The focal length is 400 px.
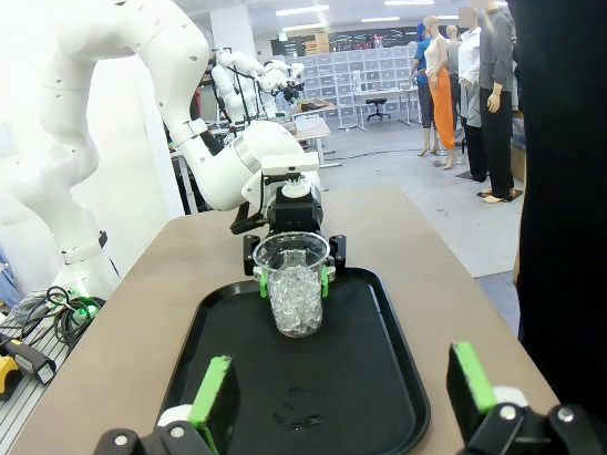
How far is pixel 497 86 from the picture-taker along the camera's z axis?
287.4cm

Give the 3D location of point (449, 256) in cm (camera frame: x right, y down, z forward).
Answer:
(21.3, 4.2, 56.5)

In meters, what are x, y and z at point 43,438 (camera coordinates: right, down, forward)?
(-0.289, 0.234, 0.338)

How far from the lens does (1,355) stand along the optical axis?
0.659 m

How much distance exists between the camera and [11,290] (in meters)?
1.978

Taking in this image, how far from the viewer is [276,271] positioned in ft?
1.407

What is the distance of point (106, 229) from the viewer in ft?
6.366

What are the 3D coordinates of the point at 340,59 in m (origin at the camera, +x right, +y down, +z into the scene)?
(0.543, -2.473, 5.572)

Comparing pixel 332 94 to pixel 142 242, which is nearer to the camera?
pixel 142 242

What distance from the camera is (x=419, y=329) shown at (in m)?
0.427

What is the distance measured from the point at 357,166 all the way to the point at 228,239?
14.173 feet

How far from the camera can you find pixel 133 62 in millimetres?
1678

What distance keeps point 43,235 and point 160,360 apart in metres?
2.050

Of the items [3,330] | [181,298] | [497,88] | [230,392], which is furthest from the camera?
[497,88]

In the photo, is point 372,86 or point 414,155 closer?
point 414,155

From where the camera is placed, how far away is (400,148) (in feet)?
17.161

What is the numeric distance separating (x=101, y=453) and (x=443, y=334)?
0.389m

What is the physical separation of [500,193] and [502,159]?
304 mm

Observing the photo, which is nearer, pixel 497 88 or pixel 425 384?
pixel 425 384

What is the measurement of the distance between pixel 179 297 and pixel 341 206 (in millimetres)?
399

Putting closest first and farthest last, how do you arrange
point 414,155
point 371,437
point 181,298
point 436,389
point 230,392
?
point 230,392, point 371,437, point 436,389, point 181,298, point 414,155

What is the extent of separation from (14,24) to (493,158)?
3679mm

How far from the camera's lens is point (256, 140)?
625mm
